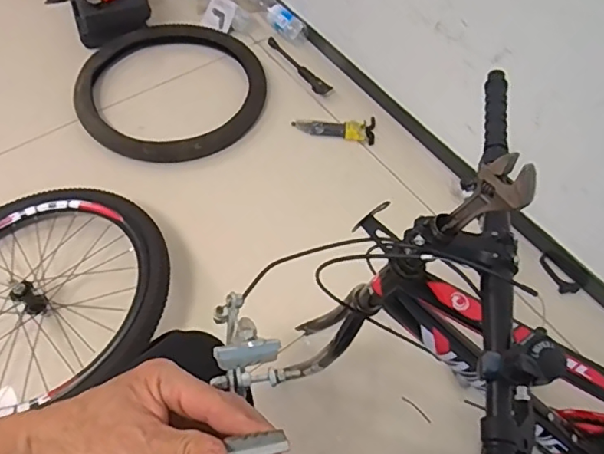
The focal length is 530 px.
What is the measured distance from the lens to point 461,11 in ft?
3.308

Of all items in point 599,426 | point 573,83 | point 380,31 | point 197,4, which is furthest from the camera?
point 197,4

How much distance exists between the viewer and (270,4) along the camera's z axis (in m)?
1.487

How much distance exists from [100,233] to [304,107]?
585mm

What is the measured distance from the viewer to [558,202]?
1067mm

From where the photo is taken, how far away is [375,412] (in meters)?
0.986

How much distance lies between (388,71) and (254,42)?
43.8 centimetres

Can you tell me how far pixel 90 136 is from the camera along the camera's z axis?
1.282m

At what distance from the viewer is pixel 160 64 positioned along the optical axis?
1416 millimetres

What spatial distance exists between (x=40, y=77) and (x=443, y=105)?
4.541 feet

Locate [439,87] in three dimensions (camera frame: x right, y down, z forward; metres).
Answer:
(0.298, -0.303, 1.141)

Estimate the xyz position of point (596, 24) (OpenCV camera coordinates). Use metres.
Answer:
(0.475, -0.327, 0.848)

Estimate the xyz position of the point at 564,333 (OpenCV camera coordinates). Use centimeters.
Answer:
(53.3, 21.5, 106.8)

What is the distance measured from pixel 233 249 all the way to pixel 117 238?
0.250 meters

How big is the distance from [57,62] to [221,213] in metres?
1.004

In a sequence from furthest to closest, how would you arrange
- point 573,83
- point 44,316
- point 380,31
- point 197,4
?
point 197,4
point 380,31
point 44,316
point 573,83

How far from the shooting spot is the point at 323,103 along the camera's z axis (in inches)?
53.62

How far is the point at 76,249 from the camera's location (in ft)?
3.464

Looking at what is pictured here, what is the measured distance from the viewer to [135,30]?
1428mm

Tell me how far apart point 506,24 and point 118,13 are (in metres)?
0.985

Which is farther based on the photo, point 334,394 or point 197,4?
point 197,4

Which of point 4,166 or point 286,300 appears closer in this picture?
point 286,300

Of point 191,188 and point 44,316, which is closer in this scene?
point 44,316
